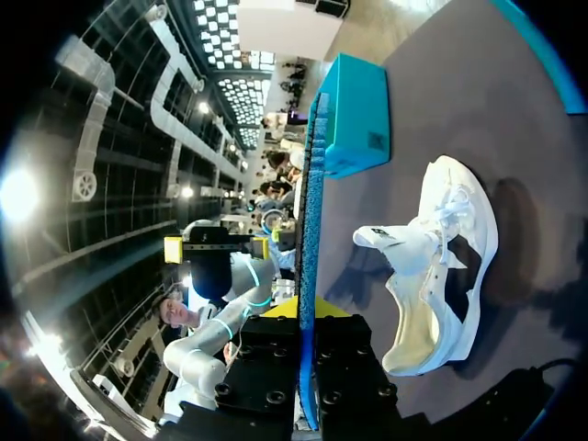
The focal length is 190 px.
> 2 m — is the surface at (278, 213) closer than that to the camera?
no
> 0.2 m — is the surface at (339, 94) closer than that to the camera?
no
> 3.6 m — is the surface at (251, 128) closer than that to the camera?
no
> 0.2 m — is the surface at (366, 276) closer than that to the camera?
no
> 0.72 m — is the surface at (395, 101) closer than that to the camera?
yes
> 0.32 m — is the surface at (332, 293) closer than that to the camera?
no
